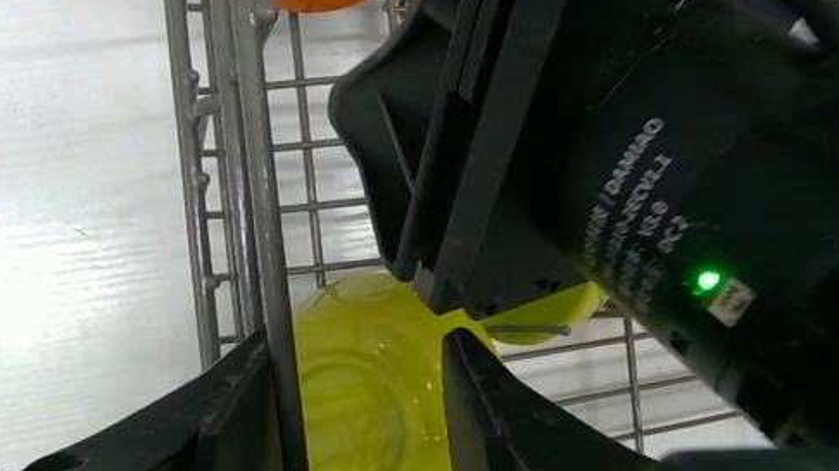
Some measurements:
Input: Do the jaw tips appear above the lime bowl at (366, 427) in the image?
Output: Yes.
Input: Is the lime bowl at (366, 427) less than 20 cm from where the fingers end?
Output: Yes.
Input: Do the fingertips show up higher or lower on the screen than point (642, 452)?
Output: Higher.
